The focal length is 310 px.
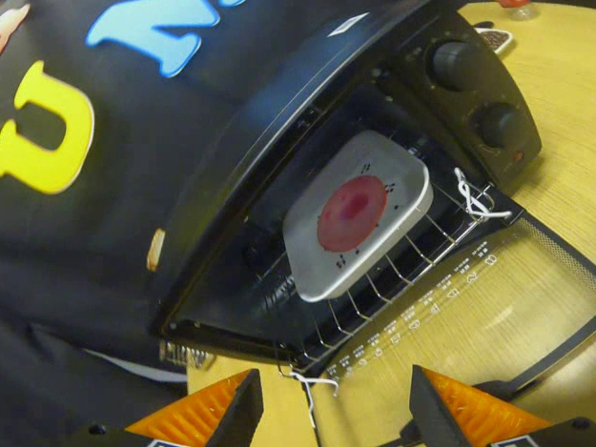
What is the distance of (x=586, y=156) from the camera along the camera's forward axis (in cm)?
16.8

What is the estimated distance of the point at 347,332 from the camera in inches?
8.38

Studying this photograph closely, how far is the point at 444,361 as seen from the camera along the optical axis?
0.592 ft

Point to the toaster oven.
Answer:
(332, 185)

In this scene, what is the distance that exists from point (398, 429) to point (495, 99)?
10.97 inches

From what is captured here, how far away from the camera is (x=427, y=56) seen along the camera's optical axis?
0.436ft

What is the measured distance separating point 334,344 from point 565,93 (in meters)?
0.38

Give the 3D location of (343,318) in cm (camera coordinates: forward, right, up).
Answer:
(22.6, 3.4, -8.4)

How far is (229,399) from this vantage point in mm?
105

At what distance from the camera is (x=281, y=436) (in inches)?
9.31

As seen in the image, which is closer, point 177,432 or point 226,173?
point 177,432

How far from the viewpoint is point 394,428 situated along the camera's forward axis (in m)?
0.17

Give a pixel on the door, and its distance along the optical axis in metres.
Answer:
(474,311), 0.187 metres

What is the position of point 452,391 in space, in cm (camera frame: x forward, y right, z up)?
(9.9, 6.3, -8.1)

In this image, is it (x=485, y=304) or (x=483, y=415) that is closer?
(x=483, y=415)

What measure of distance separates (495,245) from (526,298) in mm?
58

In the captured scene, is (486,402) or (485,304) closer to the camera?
(486,402)

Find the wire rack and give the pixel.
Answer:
(390, 276)

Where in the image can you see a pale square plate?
[359, 228]

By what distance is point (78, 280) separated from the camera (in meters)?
0.65

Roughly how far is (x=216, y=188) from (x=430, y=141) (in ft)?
0.46
